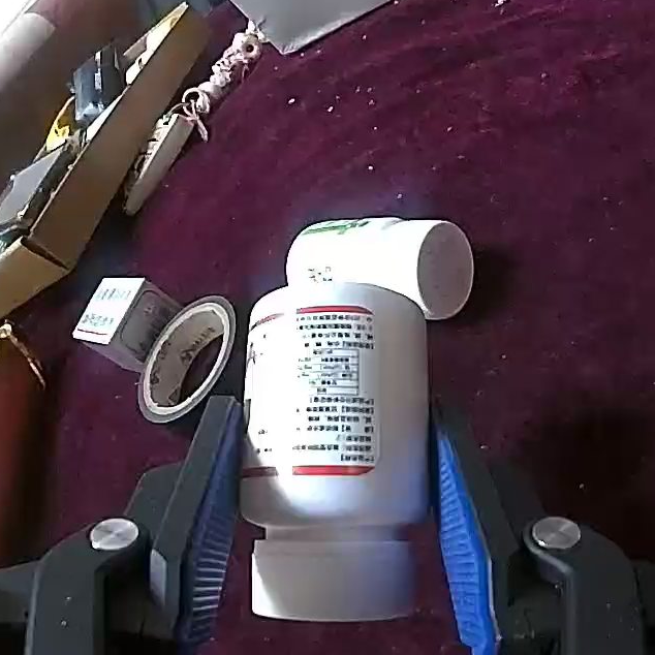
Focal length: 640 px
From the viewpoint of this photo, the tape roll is 27 cm away.
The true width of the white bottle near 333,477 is 3 cm.
